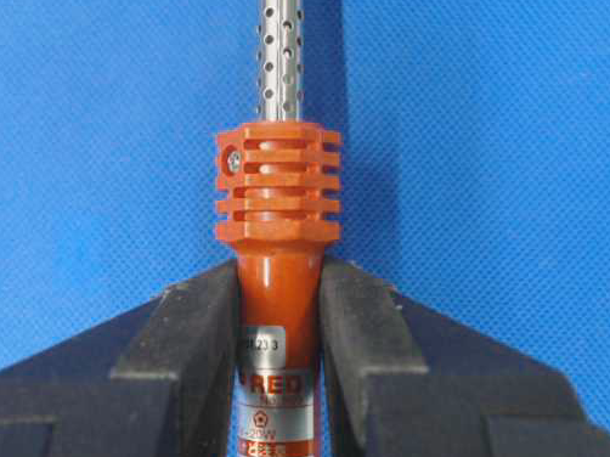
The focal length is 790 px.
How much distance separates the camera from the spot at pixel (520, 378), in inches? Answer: The spot at pixel (520, 378) sits about 3 in away.
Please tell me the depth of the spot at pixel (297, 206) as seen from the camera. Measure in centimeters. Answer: Roughly 14 cm.
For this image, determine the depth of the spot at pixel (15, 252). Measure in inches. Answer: I'd estimate 6 in.
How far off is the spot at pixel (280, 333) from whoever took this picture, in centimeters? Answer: It's 15 cm away.
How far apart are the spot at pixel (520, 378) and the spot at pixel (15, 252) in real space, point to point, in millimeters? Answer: Roughly 114 mm in a straight line.
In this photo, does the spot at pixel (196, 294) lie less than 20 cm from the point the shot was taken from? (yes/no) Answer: Yes
